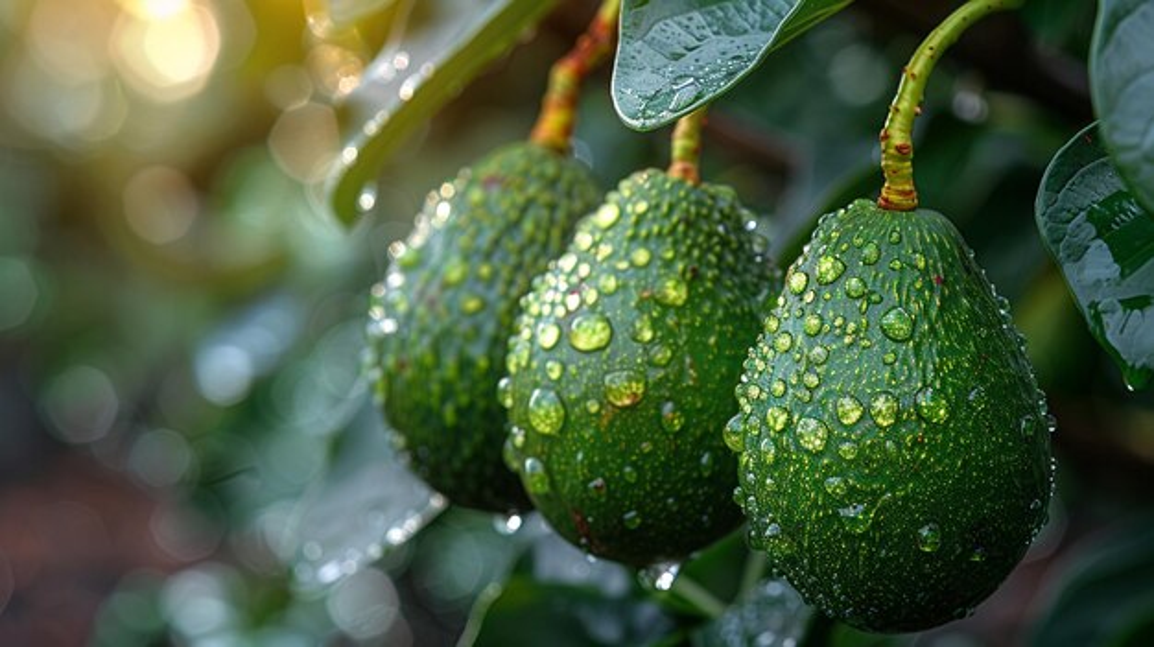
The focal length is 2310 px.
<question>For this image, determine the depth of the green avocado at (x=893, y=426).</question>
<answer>21.2 in</answer>
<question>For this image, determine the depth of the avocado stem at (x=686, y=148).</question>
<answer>24.9 in</answer>
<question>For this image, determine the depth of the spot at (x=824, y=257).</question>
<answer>22.0 in</answer>
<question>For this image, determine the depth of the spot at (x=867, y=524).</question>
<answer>21.4 in</answer>
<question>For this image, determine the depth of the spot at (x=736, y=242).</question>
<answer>24.3 in</answer>
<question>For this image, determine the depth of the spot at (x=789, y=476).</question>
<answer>21.6 in</answer>
